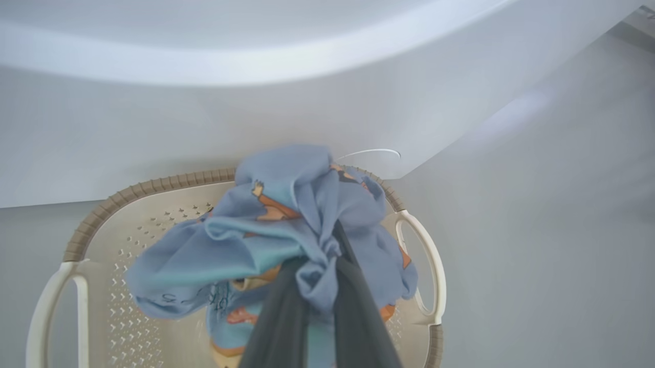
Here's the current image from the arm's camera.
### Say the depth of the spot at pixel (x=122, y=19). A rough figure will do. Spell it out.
Five inches

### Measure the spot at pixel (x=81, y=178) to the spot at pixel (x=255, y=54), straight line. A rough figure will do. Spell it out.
Eight inches

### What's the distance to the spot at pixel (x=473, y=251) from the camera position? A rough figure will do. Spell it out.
Seventeen inches

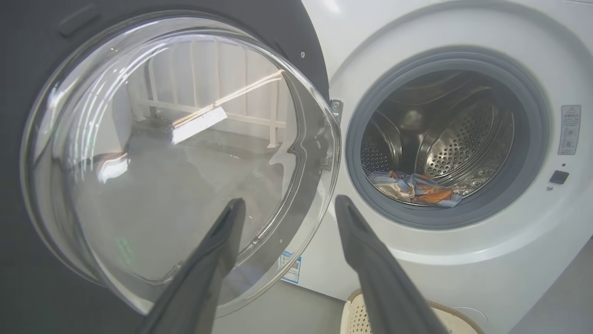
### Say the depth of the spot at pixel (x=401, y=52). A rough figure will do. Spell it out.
Fourteen inches

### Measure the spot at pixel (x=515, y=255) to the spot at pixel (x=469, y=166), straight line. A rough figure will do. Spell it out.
Fourteen inches

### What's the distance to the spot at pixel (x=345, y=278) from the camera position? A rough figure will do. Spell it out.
Twenty-one inches

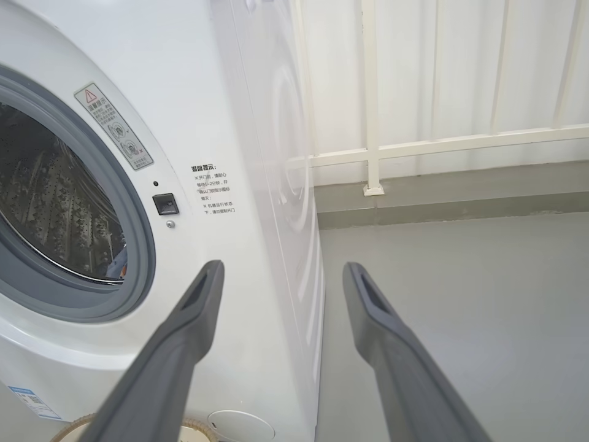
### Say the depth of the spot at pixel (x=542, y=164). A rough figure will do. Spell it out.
Forty-one inches

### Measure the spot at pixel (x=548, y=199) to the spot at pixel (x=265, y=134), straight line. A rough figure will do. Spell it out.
Forty inches

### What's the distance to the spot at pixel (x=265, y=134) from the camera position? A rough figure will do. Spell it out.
Twelve inches

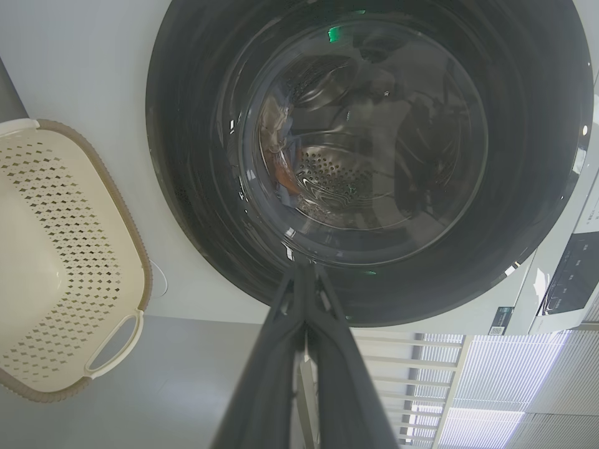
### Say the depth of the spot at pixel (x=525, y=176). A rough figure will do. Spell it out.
Twelve inches

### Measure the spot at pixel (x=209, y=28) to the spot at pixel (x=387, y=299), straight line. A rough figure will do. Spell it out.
Fifteen inches

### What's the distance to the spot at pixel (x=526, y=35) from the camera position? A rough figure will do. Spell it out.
Ten inches

